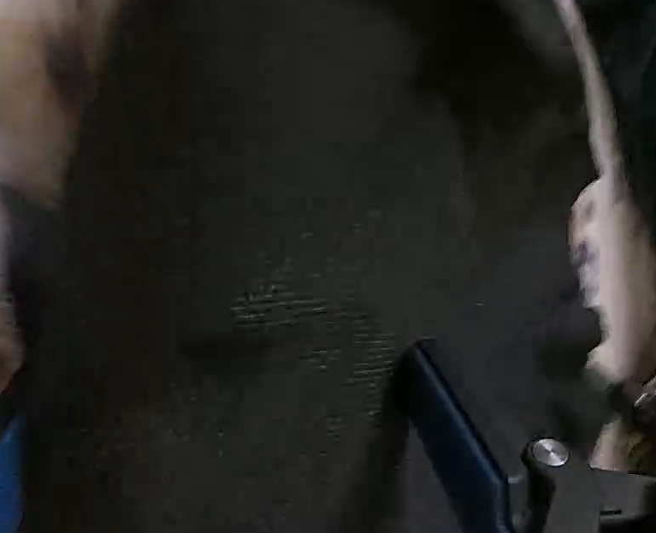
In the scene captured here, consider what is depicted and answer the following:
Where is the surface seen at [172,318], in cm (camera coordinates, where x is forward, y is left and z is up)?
(9.3, 2.9, -1.0)

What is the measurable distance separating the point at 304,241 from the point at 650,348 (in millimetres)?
710

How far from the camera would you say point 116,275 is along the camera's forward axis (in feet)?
0.304

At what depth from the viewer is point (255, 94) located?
0.097 m

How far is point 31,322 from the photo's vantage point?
0.097 metres

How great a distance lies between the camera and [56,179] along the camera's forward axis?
0.101m

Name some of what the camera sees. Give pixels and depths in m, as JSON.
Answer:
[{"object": "black garment", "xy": [300, 179], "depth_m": 0.104}]

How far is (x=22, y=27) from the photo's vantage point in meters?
0.089

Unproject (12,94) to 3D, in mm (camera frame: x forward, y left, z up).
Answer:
(90, 65, 35)

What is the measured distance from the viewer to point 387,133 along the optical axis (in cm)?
11.8

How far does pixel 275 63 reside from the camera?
0.098 meters

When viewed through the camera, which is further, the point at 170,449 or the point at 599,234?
the point at 599,234

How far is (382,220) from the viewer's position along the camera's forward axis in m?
0.119

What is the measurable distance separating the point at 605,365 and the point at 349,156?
1.562 ft

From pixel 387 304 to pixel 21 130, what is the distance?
8.9 centimetres

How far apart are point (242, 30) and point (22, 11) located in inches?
1.97

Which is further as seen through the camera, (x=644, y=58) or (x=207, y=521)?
(x=644, y=58)
